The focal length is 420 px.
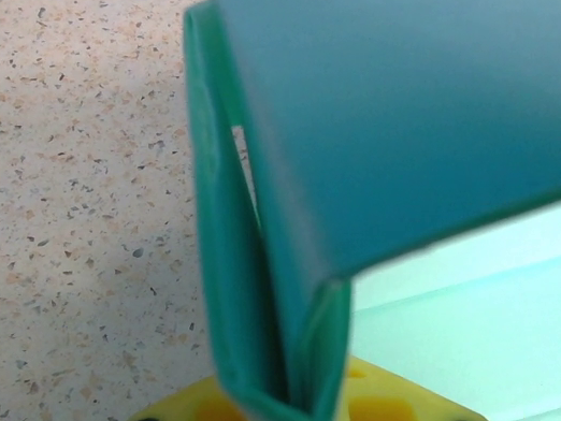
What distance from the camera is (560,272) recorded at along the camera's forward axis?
139 millimetres

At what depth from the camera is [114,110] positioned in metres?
0.17

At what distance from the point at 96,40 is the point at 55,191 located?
74mm

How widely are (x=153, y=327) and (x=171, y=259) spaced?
0.074 ft

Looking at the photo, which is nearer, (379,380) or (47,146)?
(379,380)

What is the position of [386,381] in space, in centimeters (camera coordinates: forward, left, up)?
(7.4, -1.9, -3.1)

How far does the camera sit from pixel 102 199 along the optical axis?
15.1 cm

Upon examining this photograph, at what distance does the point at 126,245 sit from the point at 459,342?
0.11m

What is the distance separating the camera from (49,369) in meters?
0.12

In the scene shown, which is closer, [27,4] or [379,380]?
[379,380]

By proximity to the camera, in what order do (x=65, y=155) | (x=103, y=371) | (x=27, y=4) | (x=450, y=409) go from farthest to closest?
1. (x=27, y=4)
2. (x=65, y=155)
3. (x=103, y=371)
4. (x=450, y=409)

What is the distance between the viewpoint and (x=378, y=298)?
0.434ft

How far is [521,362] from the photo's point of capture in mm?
126

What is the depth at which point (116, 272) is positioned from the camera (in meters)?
0.14

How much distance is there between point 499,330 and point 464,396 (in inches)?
0.97

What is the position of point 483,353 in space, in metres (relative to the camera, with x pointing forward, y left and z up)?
(0.127, -0.064, -0.045)

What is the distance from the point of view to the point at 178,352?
0.421ft
